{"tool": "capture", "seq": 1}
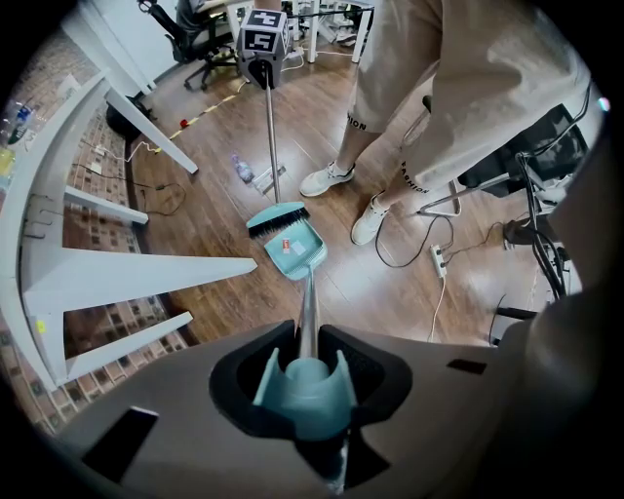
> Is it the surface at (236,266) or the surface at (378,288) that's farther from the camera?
The surface at (378,288)
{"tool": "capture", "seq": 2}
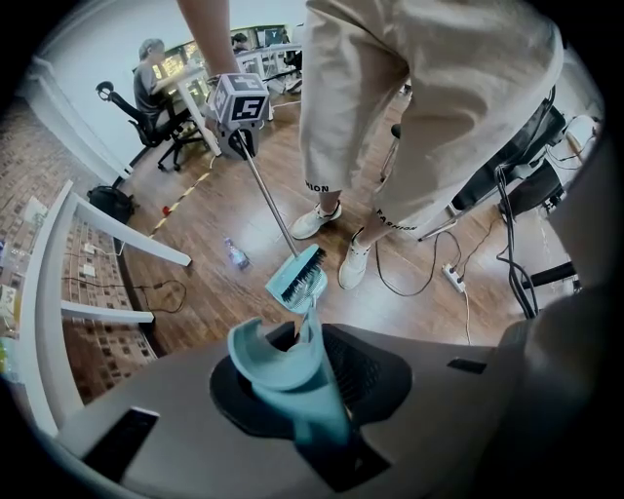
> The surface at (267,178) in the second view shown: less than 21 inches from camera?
No
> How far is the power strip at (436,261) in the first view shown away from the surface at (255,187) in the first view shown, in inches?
43.7 inches
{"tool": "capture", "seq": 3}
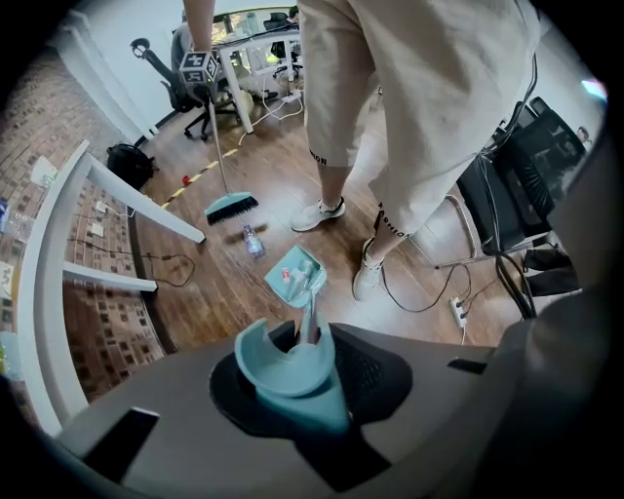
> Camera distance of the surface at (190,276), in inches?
27.5 inches
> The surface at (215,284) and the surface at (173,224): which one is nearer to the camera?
The surface at (173,224)
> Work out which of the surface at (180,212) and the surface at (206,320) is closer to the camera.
The surface at (206,320)
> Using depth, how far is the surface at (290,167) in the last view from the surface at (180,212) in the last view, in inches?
32.7 inches
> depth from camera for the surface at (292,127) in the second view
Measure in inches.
45.5 inches
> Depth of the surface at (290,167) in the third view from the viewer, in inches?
35.0 inches
